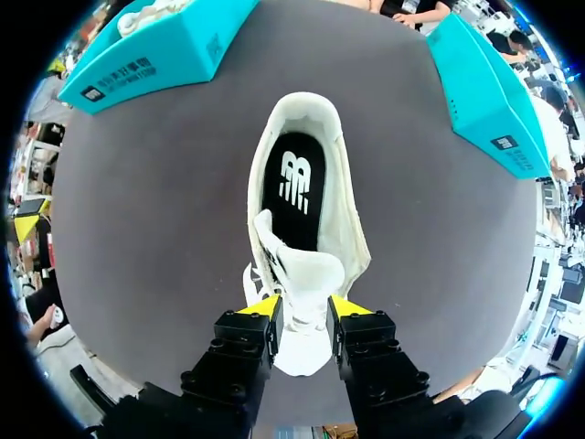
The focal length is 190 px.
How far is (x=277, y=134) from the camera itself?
13.1cm

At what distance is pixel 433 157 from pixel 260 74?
28.8 cm

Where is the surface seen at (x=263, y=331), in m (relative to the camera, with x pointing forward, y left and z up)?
(0.069, 0.017, -0.044)

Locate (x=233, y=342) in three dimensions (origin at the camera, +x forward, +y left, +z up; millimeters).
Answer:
(65, 30, -48)

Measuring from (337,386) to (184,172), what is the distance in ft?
1.340

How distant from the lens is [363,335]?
69 mm

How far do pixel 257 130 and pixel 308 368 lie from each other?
28.9 cm

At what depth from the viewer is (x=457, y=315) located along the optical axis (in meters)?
0.265

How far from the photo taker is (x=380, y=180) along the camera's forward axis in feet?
0.763

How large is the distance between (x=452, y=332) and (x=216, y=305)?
0.441 meters

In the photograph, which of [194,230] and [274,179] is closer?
[274,179]

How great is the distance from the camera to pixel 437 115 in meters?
0.240

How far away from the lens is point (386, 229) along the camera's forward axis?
9.30 inches

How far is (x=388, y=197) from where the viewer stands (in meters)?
0.234

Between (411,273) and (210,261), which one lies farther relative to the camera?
(411,273)

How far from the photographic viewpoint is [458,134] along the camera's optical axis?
0.245 m

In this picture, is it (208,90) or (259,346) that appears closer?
(259,346)

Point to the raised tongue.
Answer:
(306, 270)
